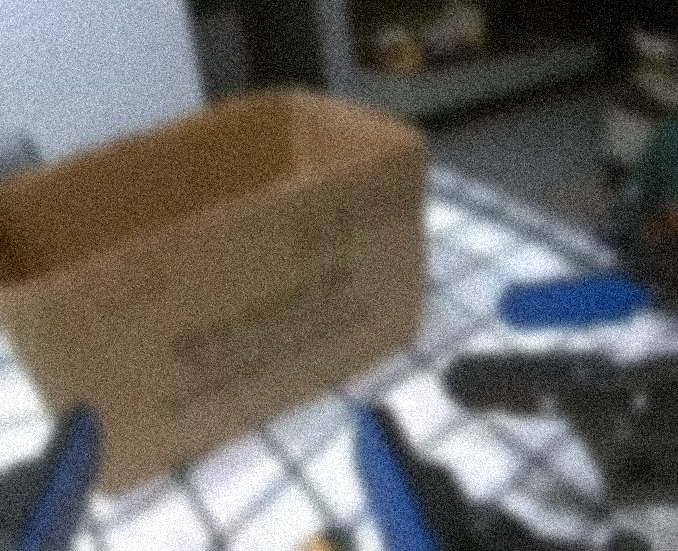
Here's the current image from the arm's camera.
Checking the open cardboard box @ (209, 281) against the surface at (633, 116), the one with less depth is the open cardboard box @ (209, 281).
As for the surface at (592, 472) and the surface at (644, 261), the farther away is the surface at (592, 472).
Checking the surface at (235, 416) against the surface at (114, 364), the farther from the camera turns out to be the surface at (235, 416).
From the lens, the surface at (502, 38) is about 273cm away.
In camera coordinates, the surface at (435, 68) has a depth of 230cm.
